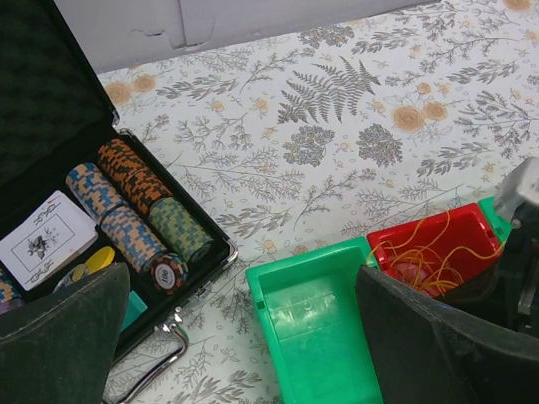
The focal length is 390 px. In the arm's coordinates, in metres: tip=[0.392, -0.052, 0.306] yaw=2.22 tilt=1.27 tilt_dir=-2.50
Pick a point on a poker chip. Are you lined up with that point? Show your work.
Poker chip: at (168, 218)
Where the gripper would land, going straight down: (237, 348)
Gap right in the picture ≈ -0.074 m
Gap up in the picture ≈ 0.125 m
Picture right, in the arm's axes = (cos(yaw), sin(yaw)) = (cos(2.22), sin(2.22)) = (-0.605, 0.797)
Picture up, in the arm's axes = (-sin(yaw), cos(yaw)) = (-0.797, -0.605)
Move = gap right × picture right + gap up × picture up = -0.074 × (-0.605, 0.797) + 0.125 × (-0.797, -0.605) = (-0.055, -0.135) m
Goal = tip + move = (0.392, -0.052) + (-0.055, -0.135) = (0.337, -0.187) m
Length of the move = √((-0.055)² + (-0.135)²) = 0.146 m
Lined up (within 0.02 m)? 0.146 ≥ 0.02, so no
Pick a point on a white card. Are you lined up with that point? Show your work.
White card: at (59, 231)
Where the gripper would land, going straight down: (237, 348)
Gap right in the picture ≈ -0.194 m
Gap up in the picture ≈ 0.117 m
Picture right, in the arm's axes = (cos(yaw), sin(yaw)) = (cos(2.22), sin(2.22)) = (-0.605, 0.797)
Picture up, in the arm's axes = (-sin(yaw), cos(yaw)) = (-0.797, -0.605)
Move = gap right × picture right + gap up × picture up = -0.194 × (-0.605, 0.797) + 0.117 × (-0.797, -0.605) = (0.024, -0.225) m
Goal = tip + move = (0.392, -0.052) + (0.024, -0.225) = (0.416, -0.277) m
Length of the move = √(0.024² + (-0.225)²) = 0.226 m
Lined up (within 0.02 m)? 0.226 ≥ 0.02, so no
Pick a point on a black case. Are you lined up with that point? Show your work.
Black case: at (24, 109)
Where the gripper would land, going straight down: (237, 348)
Gap right in the picture ≈ -0.218 m
Gap up in the picture ≈ 0.218 m
Picture right, in the arm's axes = (cos(yaw), sin(yaw)) = (cos(2.22), sin(2.22)) = (-0.605, 0.797)
Picture up, in the arm's axes = (-sin(yaw), cos(yaw)) = (-0.797, -0.605)
Move = gap right × picture right + gap up × picture up = -0.218 × (-0.605, 0.797) + 0.218 × (-0.797, -0.605) = (-0.042, -0.306) m
Goal = tip + move = (0.392, -0.052) + (-0.042, -0.306) = (0.350, -0.358) m
Length of the move = √((-0.042)² + (-0.306)²) = 0.309 m
Lined up (within 0.02 m)? 0.309 ≥ 0.02, so no
